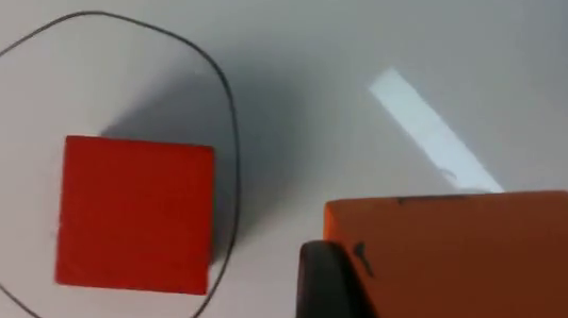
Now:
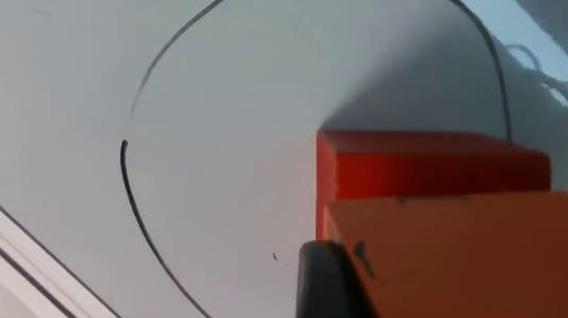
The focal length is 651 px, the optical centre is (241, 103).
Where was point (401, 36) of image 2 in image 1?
[162, 76]
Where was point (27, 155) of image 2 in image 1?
out of view
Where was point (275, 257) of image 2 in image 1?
[50, 238]
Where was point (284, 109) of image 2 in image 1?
[69, 122]
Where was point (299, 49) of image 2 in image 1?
[86, 79]
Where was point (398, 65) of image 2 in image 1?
[158, 97]
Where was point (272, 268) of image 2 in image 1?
[46, 246]
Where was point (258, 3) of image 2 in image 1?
[58, 42]
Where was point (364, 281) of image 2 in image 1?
on the gripper
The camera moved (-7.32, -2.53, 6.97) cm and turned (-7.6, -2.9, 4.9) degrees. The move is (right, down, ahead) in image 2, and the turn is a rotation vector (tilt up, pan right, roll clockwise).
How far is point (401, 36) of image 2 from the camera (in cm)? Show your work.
Same point in image 1: (162, 76)
Lens distortion: small
Without the rotation = (162, 76) rotated by (7.6, 2.9, -4.9) degrees = (189, -6)
Shift in x = 189 - 401 = -212 px
Pixels from centre = 189 - 241 = -52 px
Depth = (focal length * move right - pixels from centre * move ahead) / shift = (651 * (-7.32) - (-52) * 6.97) / (-212) = (-4765.32 - (-362.44)) / (-212) = -4402.88 / (-212) = 20.8 cm
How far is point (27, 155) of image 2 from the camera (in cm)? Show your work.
Same point in image 1: out of view, so can't triangulate
Depth ≈ 21.5 cm
